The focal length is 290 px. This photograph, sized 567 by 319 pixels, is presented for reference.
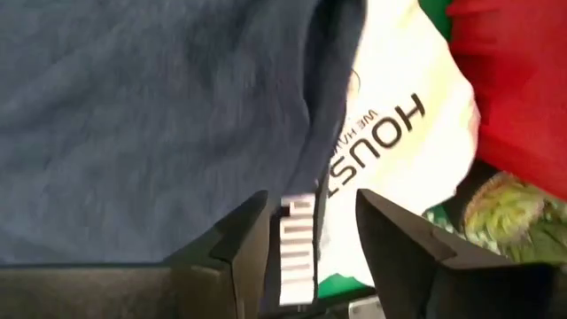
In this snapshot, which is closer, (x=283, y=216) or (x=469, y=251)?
(x=469, y=251)

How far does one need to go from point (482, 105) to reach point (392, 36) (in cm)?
9.7

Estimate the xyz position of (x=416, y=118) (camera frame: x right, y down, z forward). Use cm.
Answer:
(12.5, -4.0, 26.8)

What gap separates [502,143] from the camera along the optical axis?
22.7cm

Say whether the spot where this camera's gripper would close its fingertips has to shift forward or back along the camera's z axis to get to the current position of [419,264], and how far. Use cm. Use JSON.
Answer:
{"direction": "back", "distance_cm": 4.5}

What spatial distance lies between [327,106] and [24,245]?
0.928 ft

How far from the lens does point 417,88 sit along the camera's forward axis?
0.27 m

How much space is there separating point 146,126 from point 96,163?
5.6cm

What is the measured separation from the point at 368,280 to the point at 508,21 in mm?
289

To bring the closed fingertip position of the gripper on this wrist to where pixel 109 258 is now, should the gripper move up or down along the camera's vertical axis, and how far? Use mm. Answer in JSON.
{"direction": "down", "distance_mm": 69}

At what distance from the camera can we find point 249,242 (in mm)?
75

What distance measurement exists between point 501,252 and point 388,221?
0.28 m

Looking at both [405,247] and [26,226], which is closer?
[405,247]

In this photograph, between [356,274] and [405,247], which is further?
[356,274]

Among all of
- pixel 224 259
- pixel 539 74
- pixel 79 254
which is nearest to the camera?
pixel 224 259

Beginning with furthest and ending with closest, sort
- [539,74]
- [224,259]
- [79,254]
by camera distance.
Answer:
[79,254] > [539,74] > [224,259]

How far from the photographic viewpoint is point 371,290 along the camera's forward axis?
1.187 feet

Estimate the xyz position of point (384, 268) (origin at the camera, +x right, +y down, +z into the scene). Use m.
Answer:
(0.029, 0.031, 0.082)

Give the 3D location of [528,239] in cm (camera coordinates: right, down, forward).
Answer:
(22.7, 7.3, 26.4)

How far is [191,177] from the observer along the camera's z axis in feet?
0.84

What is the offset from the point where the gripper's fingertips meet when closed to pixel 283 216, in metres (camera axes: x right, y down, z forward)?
(-0.010, 0.022, 0.100)

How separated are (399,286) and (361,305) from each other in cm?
32.4

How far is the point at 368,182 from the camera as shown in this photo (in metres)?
0.31

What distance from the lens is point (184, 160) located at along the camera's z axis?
254 millimetres

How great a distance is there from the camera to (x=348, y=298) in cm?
35.5

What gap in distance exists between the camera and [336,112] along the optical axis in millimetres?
231

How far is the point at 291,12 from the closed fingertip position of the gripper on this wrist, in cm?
17.1
